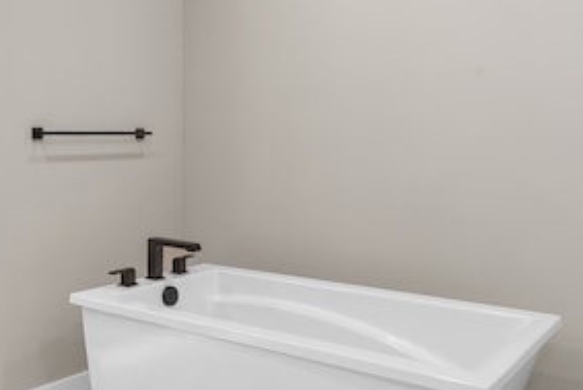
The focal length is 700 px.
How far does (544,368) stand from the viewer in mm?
2664

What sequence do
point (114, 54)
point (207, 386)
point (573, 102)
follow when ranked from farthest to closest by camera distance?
point (114, 54) → point (573, 102) → point (207, 386)

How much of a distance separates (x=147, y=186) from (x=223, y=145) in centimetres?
43

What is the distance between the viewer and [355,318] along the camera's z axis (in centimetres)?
273

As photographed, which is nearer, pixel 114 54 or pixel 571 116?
pixel 571 116

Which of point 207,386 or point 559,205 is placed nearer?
point 207,386

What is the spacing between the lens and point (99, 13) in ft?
10.2

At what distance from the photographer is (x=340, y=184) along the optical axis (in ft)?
10.1

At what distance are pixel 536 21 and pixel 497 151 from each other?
47cm

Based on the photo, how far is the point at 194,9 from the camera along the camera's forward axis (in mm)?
3557

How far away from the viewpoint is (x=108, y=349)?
8.06 feet

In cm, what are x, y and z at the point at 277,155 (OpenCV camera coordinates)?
(-8, -18, 328)

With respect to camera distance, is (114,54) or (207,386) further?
(114,54)

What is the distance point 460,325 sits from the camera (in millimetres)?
2504

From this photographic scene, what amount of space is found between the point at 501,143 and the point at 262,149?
1.10m

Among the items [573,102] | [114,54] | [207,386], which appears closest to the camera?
[207,386]

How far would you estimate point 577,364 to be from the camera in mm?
2602

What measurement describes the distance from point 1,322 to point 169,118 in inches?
53.4

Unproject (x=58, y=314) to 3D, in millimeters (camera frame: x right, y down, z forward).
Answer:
(-1028, 527, 2959)

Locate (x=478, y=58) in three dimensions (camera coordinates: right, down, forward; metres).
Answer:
(0.69, -0.51, 2.76)

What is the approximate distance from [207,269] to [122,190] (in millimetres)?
589

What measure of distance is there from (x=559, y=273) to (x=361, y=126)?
959 millimetres

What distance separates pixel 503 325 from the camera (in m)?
2.40
